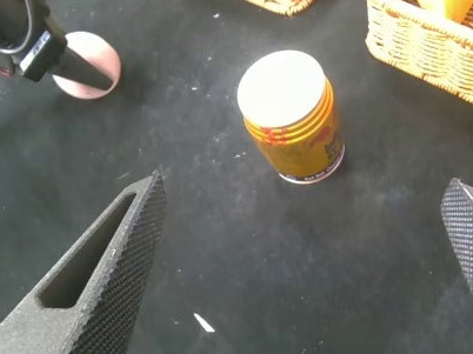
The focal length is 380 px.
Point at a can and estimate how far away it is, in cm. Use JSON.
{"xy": [286, 94], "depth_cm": 25.0}
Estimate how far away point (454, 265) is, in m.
0.270
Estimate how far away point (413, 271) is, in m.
0.277
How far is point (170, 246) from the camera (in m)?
0.343
